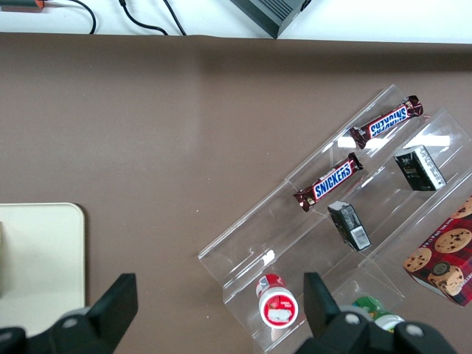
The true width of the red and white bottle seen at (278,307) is 0.047m.
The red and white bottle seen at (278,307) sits 0.389m from the camera.
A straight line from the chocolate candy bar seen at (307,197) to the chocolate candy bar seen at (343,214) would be 0.093m long.
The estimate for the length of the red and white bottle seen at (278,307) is 0.078m.
